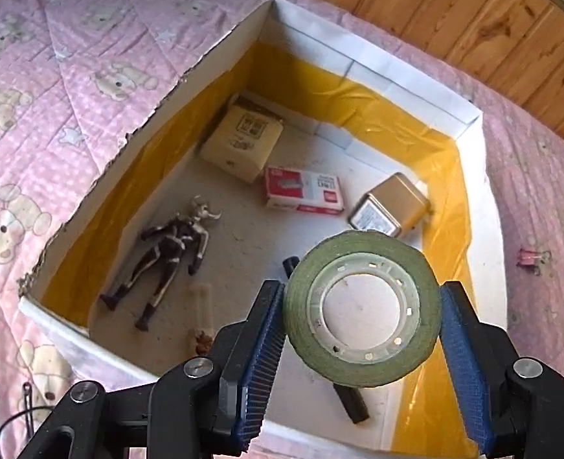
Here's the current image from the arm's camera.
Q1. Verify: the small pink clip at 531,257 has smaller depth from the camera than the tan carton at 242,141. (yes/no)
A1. No.

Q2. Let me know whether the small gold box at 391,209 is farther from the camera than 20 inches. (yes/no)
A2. No.

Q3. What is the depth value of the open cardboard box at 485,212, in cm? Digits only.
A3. 26.3

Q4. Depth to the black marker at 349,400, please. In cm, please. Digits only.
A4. 26.2

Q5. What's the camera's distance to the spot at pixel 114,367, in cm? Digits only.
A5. 13.7

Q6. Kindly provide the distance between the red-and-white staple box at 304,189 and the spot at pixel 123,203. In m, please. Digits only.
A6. 0.168

